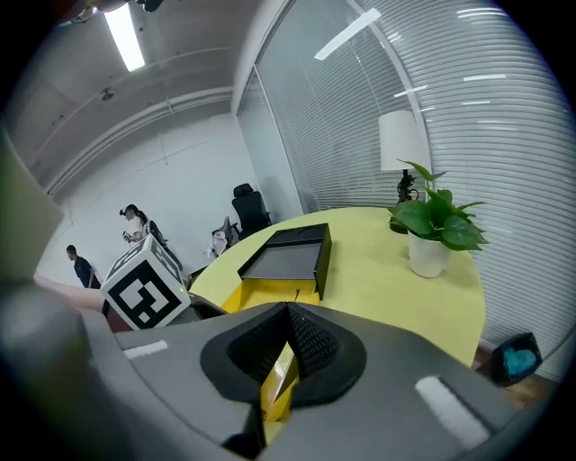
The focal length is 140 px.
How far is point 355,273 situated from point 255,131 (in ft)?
6.487

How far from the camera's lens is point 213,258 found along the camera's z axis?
91.33 inches

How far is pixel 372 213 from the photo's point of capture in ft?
1.963

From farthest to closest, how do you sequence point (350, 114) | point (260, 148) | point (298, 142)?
point (260, 148), point (298, 142), point (350, 114)

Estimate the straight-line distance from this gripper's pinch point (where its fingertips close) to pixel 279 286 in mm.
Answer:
232

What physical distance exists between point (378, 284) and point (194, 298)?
1.122 ft

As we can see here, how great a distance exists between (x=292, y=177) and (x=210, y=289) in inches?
47.75

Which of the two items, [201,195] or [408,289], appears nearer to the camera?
[408,289]

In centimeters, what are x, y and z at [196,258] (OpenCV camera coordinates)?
(-165.9, 47.6, 219.2)

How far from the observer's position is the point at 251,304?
0.987 ft

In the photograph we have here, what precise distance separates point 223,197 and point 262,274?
2.288 meters

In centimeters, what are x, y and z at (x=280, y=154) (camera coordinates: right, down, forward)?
(-7.5, -82.1, 130.5)

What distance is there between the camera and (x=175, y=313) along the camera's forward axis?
3.84 inches

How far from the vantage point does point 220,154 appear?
6.619 feet

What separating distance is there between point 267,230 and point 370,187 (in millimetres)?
676

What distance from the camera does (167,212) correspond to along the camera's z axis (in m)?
1.836

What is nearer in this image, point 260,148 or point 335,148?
point 335,148

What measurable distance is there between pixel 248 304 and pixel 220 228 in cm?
215.8

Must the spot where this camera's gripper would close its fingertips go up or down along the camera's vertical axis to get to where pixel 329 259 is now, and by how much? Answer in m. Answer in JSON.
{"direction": "down", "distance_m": 0.027}

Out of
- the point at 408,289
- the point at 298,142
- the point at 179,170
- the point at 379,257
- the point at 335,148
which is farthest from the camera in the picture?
the point at 179,170

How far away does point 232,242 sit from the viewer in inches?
94.39

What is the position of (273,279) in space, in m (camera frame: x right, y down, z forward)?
(-0.031, 0.101, 0.285)

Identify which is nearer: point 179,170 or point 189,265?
point 179,170

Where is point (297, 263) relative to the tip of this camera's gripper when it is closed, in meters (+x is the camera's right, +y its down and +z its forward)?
(0.030, 0.019, 0.207)

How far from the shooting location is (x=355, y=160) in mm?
691

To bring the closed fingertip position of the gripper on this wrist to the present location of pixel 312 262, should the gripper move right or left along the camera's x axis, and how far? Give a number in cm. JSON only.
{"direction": "right", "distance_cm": 6.3}

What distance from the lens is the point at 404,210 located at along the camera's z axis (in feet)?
0.598
